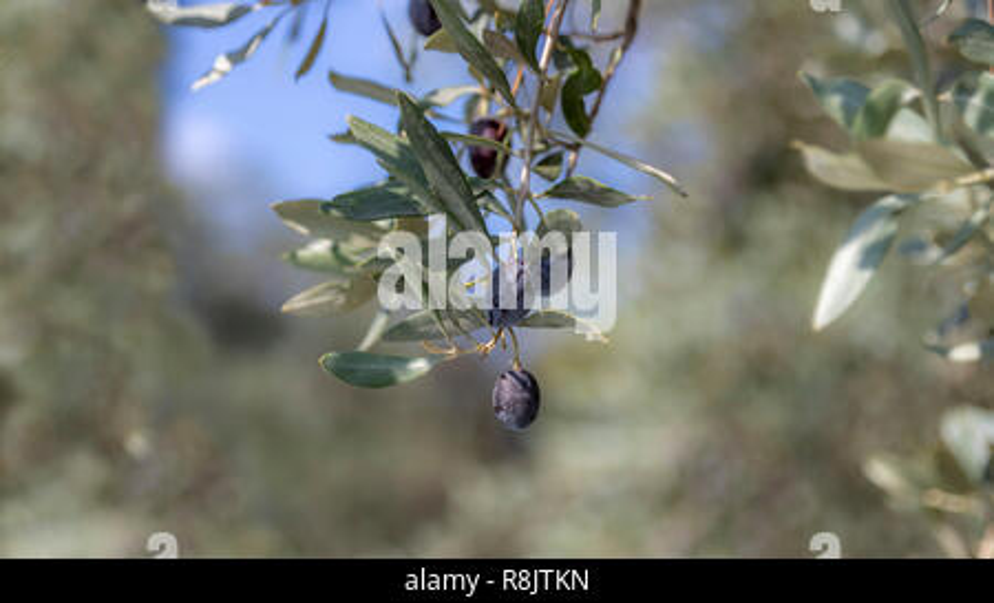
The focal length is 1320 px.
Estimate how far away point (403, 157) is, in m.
0.41
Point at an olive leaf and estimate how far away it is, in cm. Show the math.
Pixel: (440, 166)
Endpoints: (398, 93), (480, 230)
Apparent span = √((480 - 398)² + (230 - 93)²) = 160 px
True span ≈ 4.9 cm
Distance from the camera = focal length × true span / apparent span = 1320 × 4.9 / 160 = 40.4 cm
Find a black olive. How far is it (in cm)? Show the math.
Pixel: (509, 297)
Endpoints: (504, 328), (520, 261)
Apparent span = √((520 - 504)² + (328 - 261)²) = 69 px
True span ≈ 2.2 cm
Distance from the camera = focal length × true span / apparent span = 1320 × 2.2 / 69 = 42.1 cm
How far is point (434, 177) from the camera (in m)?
0.40
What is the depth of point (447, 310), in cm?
41.4
